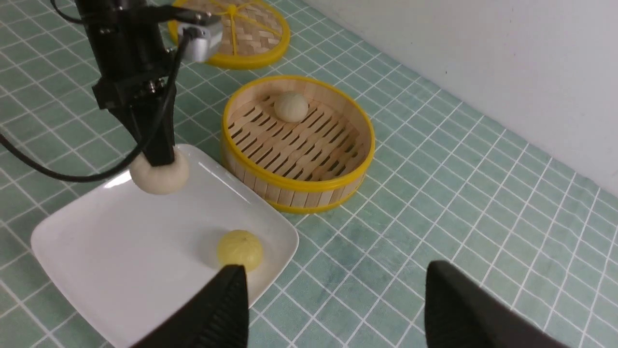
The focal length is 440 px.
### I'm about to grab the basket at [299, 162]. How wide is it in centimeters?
22.8 cm.

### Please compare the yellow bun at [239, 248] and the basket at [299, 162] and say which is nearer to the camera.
The yellow bun.

